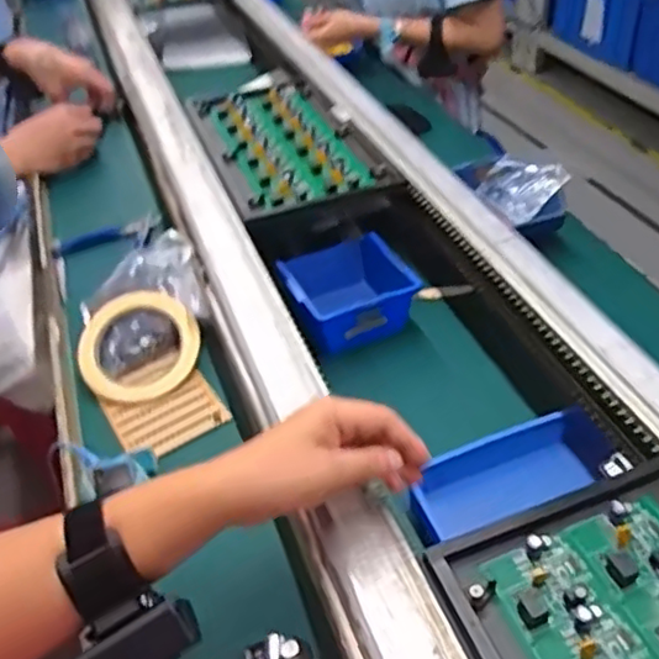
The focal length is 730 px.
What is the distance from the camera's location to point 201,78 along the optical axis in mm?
1484

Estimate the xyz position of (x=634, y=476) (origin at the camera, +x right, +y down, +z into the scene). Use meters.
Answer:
(0.208, 0.098, 0.500)

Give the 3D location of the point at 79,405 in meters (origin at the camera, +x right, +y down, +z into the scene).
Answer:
(-0.225, 0.065, 0.675)

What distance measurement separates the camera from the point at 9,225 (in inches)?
41.17

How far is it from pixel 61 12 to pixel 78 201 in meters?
1.045

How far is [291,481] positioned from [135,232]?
53.4 cm

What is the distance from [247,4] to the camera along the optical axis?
1431 millimetres

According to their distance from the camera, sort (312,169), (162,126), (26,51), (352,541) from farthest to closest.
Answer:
(26,51) > (162,126) > (312,169) > (352,541)

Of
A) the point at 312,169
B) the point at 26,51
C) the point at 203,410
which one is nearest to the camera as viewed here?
the point at 203,410

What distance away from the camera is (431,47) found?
4.253ft

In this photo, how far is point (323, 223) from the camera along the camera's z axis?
0.964 m

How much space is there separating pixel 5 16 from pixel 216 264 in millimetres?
1461

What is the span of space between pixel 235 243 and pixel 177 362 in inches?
5.14

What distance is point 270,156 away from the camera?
2.942 feet

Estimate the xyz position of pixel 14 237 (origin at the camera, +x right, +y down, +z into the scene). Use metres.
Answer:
(-0.448, -0.135, 1.047)

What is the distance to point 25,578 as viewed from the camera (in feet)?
1.336

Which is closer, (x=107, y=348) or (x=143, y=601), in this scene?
(x=143, y=601)

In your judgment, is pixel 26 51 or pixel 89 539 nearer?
pixel 89 539

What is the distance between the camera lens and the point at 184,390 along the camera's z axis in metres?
0.673

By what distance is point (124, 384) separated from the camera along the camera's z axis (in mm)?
692

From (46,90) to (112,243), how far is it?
42.9 cm

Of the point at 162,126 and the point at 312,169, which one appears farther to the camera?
the point at 162,126

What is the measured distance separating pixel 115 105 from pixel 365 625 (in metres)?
0.948
